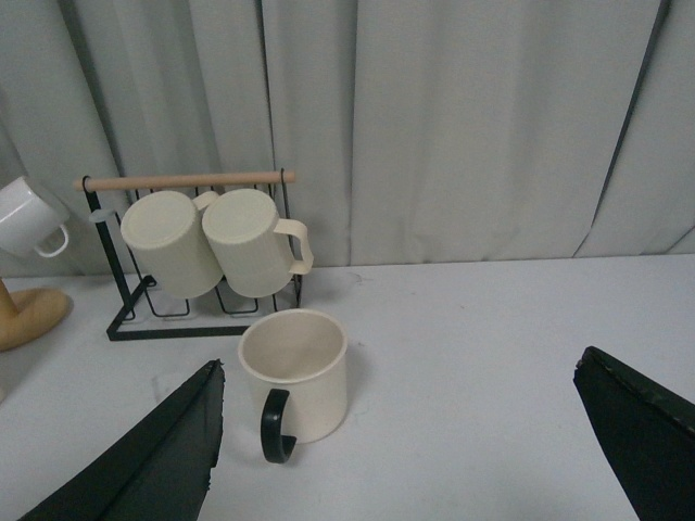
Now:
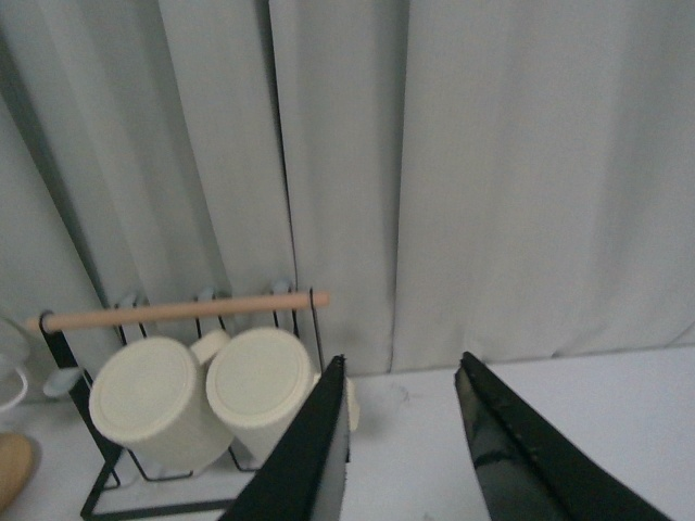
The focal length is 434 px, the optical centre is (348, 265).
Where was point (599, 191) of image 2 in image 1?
[506, 112]
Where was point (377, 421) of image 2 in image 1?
[334, 293]
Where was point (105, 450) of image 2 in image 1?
[124, 295]
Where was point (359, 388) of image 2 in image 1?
[323, 272]
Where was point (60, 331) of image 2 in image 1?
[95, 192]
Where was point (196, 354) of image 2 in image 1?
[195, 203]
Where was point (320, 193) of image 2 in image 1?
[293, 100]
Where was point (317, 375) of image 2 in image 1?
[281, 219]
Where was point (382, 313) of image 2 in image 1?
[341, 206]
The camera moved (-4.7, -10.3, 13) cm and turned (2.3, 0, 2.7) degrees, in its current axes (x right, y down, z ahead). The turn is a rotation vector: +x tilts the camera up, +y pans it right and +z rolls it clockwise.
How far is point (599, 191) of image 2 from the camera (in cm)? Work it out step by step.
In image 1: (506, 112)
Lens distortion: small
Without the rotation = (506, 112) rotated by (-2.3, 0, -2.7) degrees = (497, 124)
Shift in x = 497 - 599 = -102 px
Pixels from centre = 497 - 348 = 149 px
Depth = (focal length * move right - pixels from centre * move ahead) / shift = (434 * (-4.7) - 149 * 13) / (-102) = (-2039.8 - 1937) / (-102) = -3976.8 / (-102) = 39.0 cm
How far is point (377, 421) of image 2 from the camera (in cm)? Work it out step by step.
In image 1: (334, 293)
Lens distortion: small
Without the rotation = (334, 293) rotated by (-2.3, 0, -2.7) degrees = (336, 311)
Shift in y = 311 - 421 = -110 px
Pixels from centre = 311 - 265 = 46 px
Depth = (focal length * move down - pixels from centre * move ahead) / shift = (434 * (-10.3) - 46 * 13) / (-110) = (-4470.2 - 598) / (-110) = -5068.2 / (-110) = 46.1 cm
